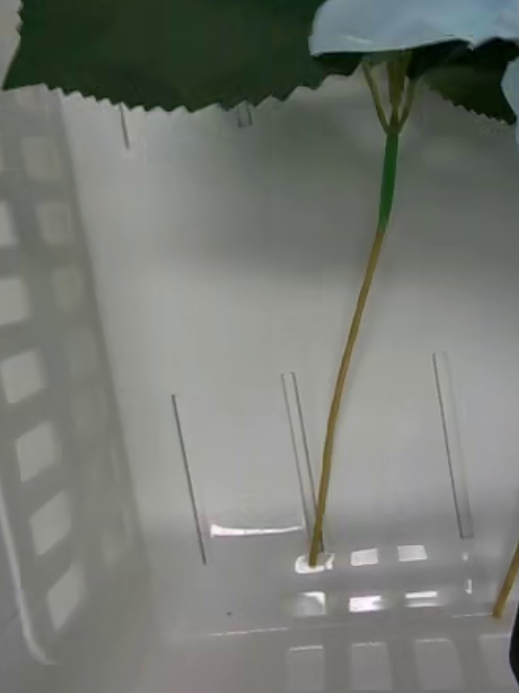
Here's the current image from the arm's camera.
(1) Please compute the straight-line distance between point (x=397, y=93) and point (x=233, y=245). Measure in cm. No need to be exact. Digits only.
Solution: 9
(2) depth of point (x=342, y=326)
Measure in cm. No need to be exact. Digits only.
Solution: 25
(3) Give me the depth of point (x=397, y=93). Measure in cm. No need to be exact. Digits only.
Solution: 22
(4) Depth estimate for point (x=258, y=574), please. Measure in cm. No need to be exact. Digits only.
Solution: 27
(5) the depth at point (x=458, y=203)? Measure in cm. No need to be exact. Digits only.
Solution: 23
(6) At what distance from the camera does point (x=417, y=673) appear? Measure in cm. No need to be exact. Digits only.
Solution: 24
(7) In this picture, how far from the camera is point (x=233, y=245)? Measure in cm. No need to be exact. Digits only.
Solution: 25
